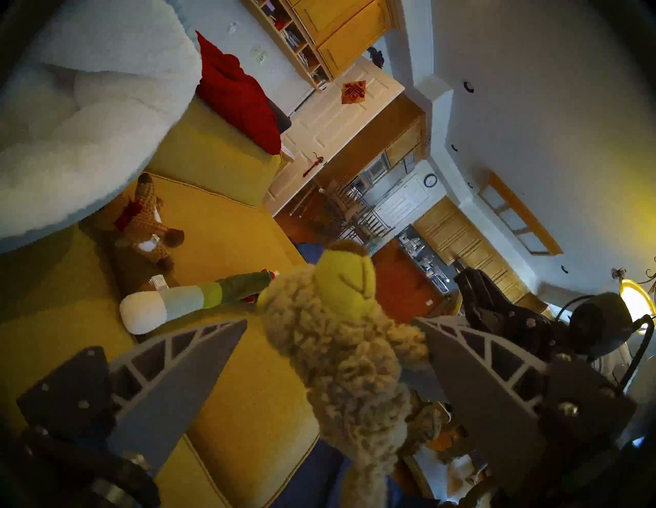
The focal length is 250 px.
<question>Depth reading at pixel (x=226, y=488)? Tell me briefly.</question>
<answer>The camera's distance to pixel (x=226, y=488) comes out to 27.6 cm.</answer>
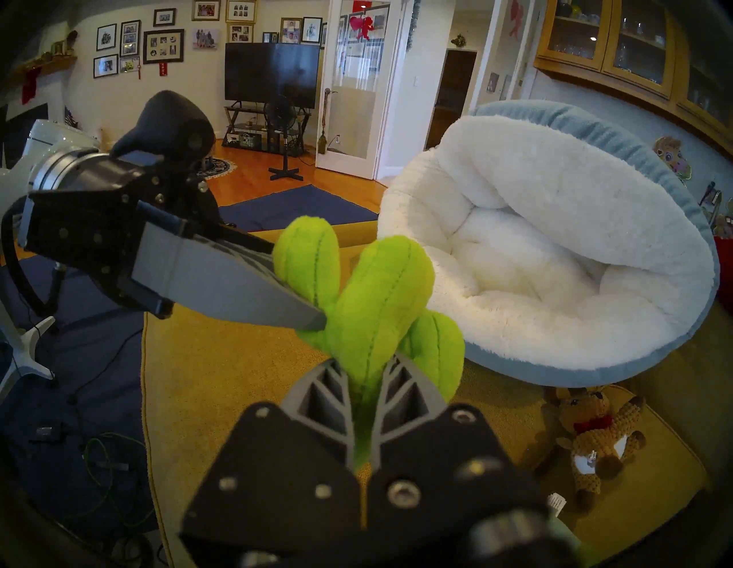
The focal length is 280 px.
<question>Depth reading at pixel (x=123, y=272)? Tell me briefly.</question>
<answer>The camera's distance to pixel (x=123, y=272) comes out to 10.8 cm.</answer>
